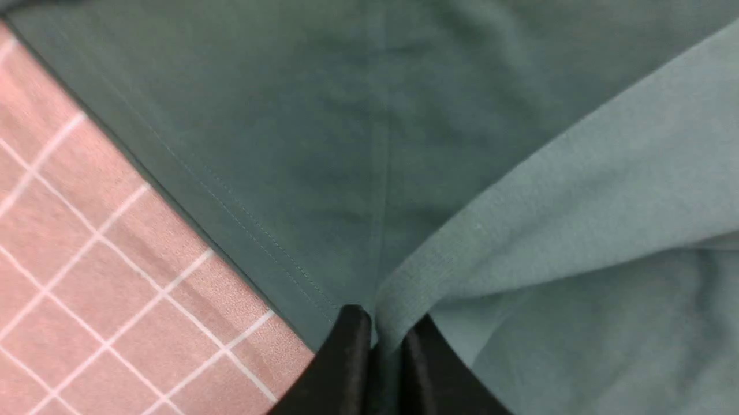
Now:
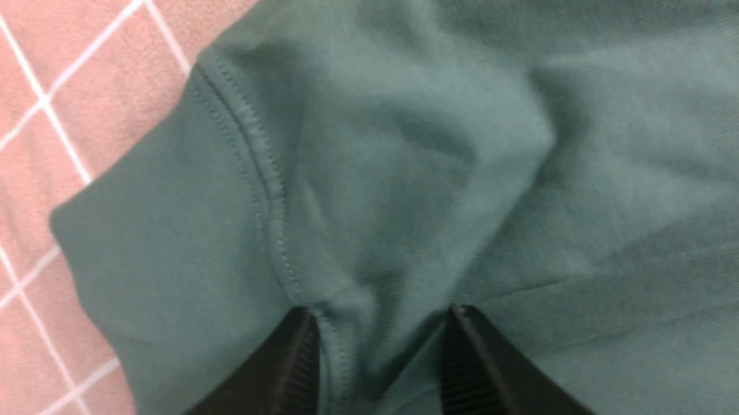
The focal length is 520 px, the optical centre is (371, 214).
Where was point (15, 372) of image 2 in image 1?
out of view
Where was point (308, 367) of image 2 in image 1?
on the gripper
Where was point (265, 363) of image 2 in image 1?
on the gripper
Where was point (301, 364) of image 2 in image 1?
on the gripper
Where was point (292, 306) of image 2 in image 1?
on the gripper
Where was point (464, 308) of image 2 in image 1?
on the gripper
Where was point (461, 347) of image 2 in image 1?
on the gripper
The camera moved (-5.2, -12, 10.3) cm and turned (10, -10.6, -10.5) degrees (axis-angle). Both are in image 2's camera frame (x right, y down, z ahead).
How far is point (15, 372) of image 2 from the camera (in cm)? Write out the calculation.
Same point in image 1: out of view, so can't triangulate
Depth ~ 16.9 cm
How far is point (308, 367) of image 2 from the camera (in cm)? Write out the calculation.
Same point in image 1: it moves with the camera, so can't triangulate
Depth ~ 10.0 cm
